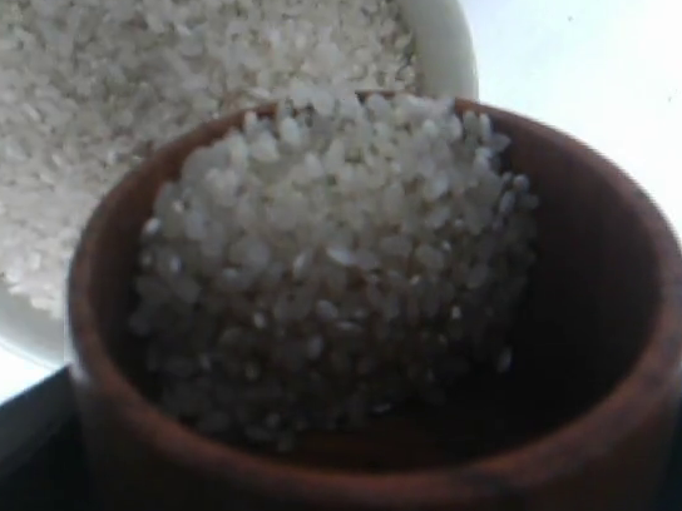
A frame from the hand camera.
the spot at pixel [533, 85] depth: 8.1 inches
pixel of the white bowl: [451, 26]
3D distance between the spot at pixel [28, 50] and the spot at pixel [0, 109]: 0.5 inches
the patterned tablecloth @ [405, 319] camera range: not visible
